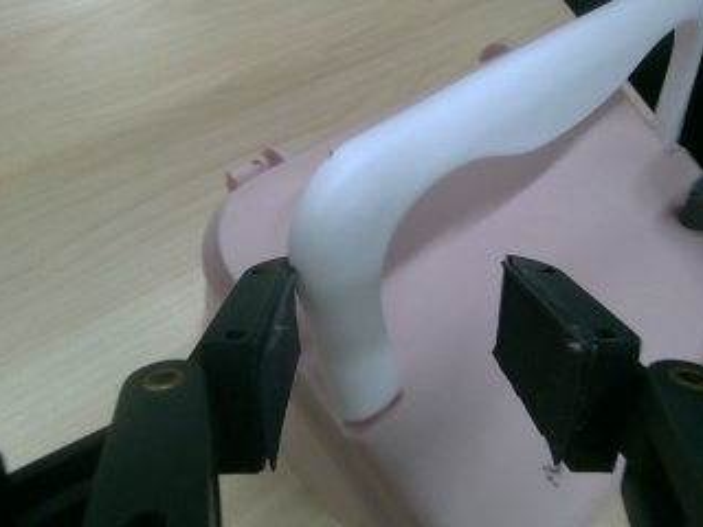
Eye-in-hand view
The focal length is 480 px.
**Question:** Check whether the distance from the camera to the spot at [288, 31] exceeds 60 cm. (yes/no)
**Answer:** no

**Question:** Length of the straight line joining the spot at [609, 216] and the spot at [288, 31], in centimetres?
**Answer:** 28 cm

**Question:** Does the camera see the spot at [69, 315] at a greater distance than the spot at [236, 418]? (yes/no)
**Answer:** yes

**Question:** Which has the lower depth value, the spot at [609, 216] or the spot at [102, 185]?
**Answer:** the spot at [609, 216]

**Question:** Say the depth of the spot at [209, 203]. Give it in centimetres.
**Answer:** 30 cm

**Question:** I want to know how far the spot at [130, 31] is from the camera. Give it in centimetres.
**Answer:** 32 cm

**Question:** Quick check: how far is the spot at [69, 315] from the spot at [102, 185], in centimetres?
**Answer:** 8 cm

